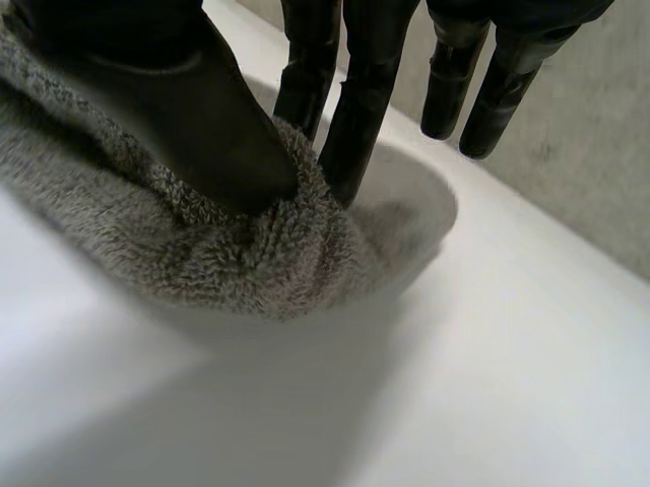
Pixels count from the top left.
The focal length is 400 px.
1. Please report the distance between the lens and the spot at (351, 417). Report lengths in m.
Around 0.237 m
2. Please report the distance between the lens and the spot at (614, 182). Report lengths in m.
Around 0.550 m
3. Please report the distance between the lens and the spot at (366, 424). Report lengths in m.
Around 0.235 m
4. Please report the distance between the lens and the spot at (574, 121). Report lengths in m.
Around 0.566 m
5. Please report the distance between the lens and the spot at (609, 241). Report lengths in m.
Around 0.565 m
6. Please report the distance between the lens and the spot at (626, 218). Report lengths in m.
Around 0.549 m
